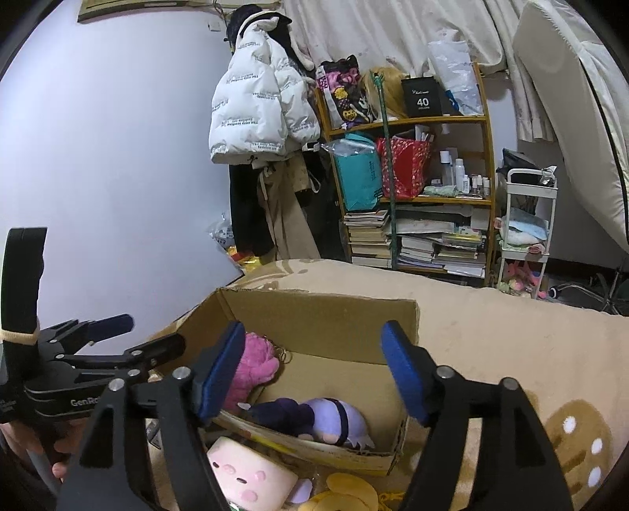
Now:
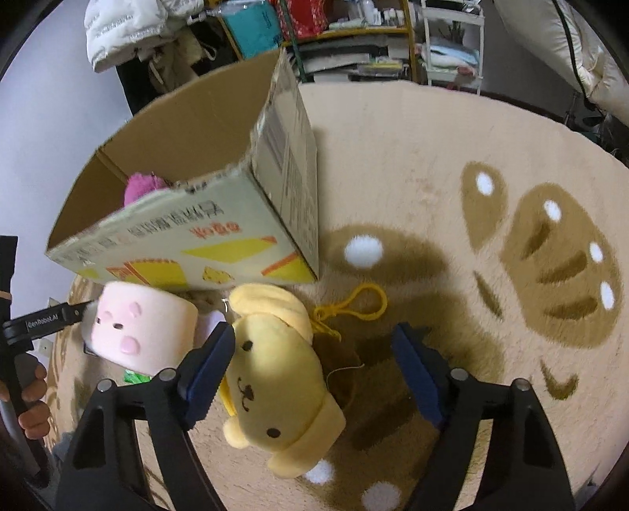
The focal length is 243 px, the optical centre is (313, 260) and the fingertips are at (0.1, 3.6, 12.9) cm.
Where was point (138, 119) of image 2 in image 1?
[269, 295]
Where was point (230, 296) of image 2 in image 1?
[329, 479]
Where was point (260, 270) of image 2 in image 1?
[354, 468]
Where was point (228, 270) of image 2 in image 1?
[331, 463]
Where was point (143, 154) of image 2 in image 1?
[262, 318]
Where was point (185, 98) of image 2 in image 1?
[321, 304]
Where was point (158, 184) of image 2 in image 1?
[270, 351]
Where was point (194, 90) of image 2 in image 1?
[331, 302]
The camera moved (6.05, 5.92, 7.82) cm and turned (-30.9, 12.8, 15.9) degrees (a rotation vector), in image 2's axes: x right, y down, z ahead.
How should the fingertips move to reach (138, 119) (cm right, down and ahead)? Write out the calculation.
Same point in image 1: (269, 295)
Lens distortion: too large to triangulate
Depth by eye ~ 16.3 cm
Right of the camera ~ -17.3 cm
Down from the camera ~ -14.0 cm
From the fingertips = (right, down, depth) - fingertips = (-17.3, -14.0, 16.3) - (0.1, 3.6, 12.9) = (-17.4, -17.6, 3.4) cm
Between the fingers? no
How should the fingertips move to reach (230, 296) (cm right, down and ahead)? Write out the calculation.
Same point in image 1: (329, 479)
Lens distortion: too large to triangulate
Depth by eye ~ 13.8 cm
Right of the camera ~ -4.9 cm
Down from the camera ~ 2.1 cm
From the fingertips = (right, down, depth) - fingertips = (-4.9, 2.1, 13.8) - (0.1, 3.6, 12.9) = (-5.0, -1.5, 0.9) cm
Between the fingers? no
